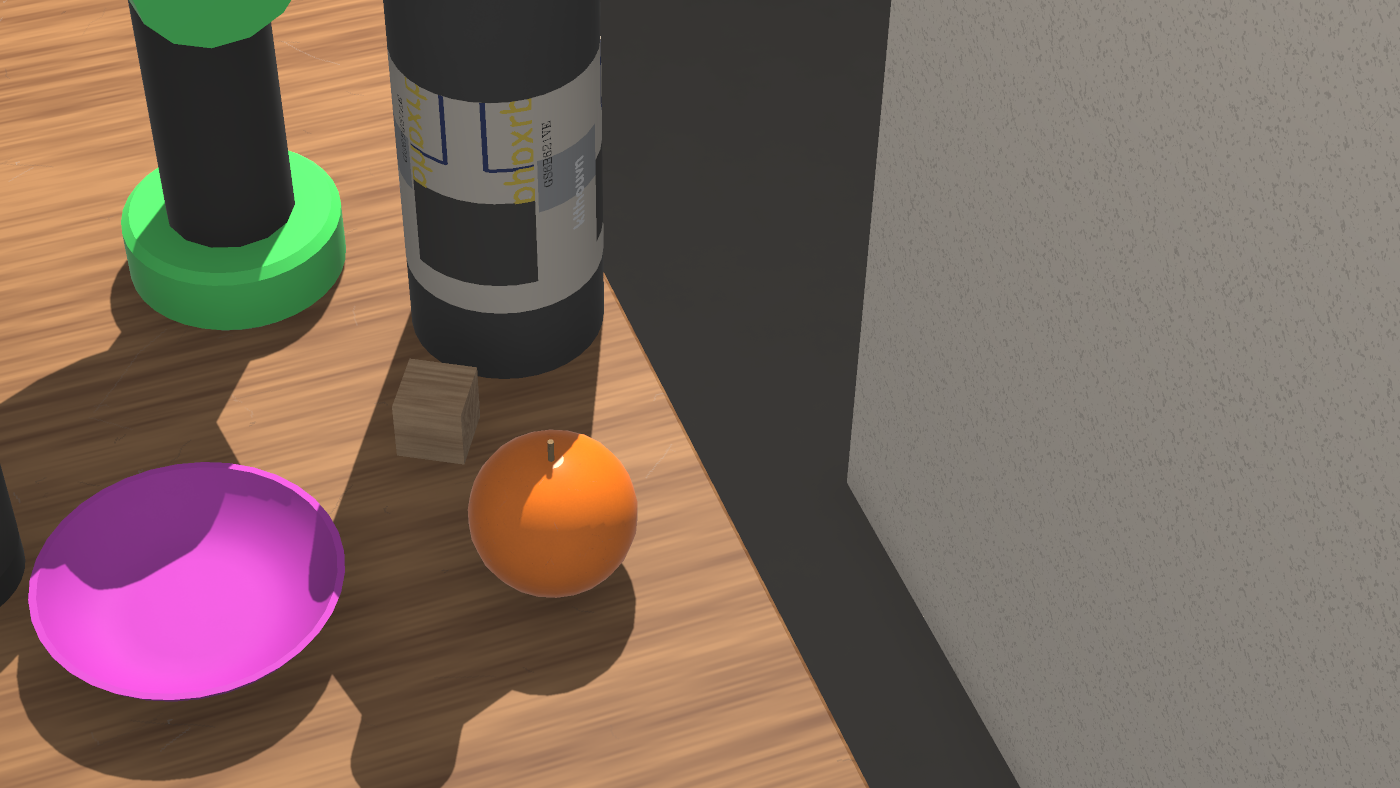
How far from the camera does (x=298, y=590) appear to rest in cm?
96.3

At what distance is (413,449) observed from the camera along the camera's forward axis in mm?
1023

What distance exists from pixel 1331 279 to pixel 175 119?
548 millimetres

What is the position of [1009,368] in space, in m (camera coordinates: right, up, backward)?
(0.202, 0.017, -1.552)

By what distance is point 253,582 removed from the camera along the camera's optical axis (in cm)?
97.0

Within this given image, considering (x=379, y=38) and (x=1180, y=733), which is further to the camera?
(x=1180, y=733)

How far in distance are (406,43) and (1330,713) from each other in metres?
0.624

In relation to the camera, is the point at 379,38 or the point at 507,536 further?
the point at 379,38

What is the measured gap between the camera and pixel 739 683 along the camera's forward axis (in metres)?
0.943

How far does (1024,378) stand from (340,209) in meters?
0.581

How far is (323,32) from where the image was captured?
1.241m

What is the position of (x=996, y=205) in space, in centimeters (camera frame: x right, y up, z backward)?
(18.8, 11.9, -150.8)

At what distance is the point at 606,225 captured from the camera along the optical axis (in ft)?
7.035

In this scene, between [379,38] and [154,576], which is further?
[379,38]

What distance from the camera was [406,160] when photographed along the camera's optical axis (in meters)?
0.999

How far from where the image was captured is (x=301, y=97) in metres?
1.202

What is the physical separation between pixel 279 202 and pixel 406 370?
10.9cm

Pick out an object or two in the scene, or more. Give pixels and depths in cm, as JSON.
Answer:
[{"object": "bowl", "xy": [186, 581], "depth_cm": 97.0}]
